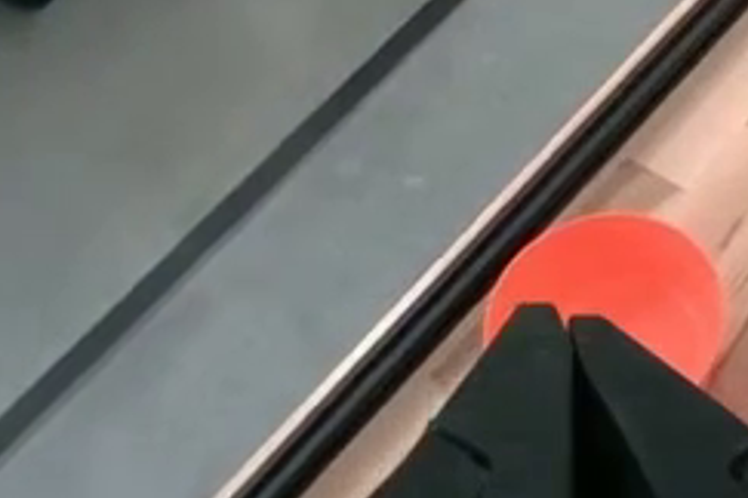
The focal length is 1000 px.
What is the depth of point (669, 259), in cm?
49.8
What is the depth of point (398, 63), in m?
2.008
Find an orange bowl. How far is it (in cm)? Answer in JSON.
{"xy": [617, 265], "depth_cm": 51.6}
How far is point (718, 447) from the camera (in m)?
0.074
